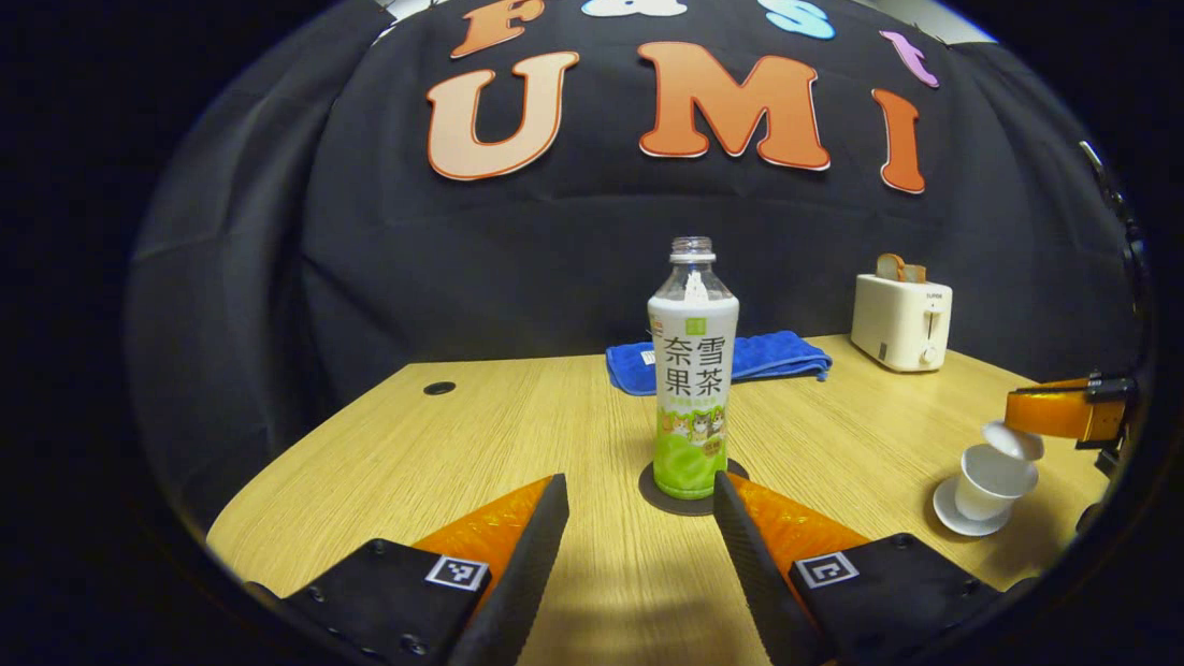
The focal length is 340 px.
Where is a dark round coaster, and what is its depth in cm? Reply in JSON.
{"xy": [681, 507], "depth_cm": 25.2}
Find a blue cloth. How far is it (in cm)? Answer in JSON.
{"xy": [777, 353], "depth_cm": 54.8}
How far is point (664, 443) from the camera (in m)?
0.265
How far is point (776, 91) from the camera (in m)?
0.509
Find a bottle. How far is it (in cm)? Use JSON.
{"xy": [695, 308], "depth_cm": 22.4}
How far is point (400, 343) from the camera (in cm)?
66.6
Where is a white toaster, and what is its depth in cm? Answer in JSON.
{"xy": [900, 319], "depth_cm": 47.7}
